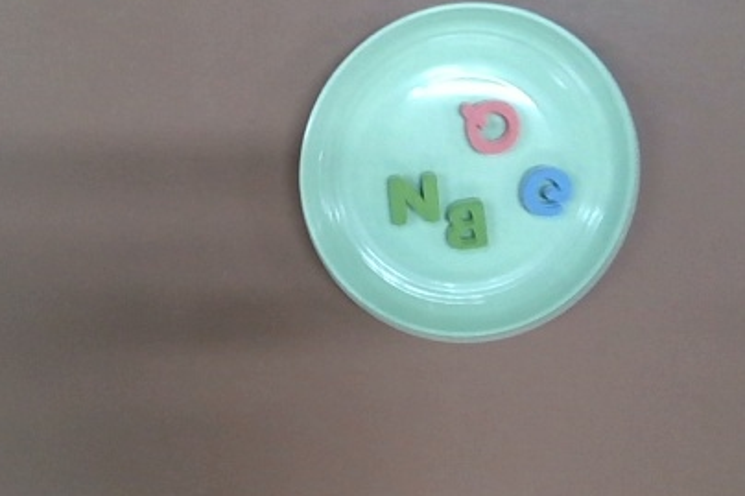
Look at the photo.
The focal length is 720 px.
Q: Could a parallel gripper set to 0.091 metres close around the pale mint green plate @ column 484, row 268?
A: no
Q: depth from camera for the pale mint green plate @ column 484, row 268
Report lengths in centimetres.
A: 44.8
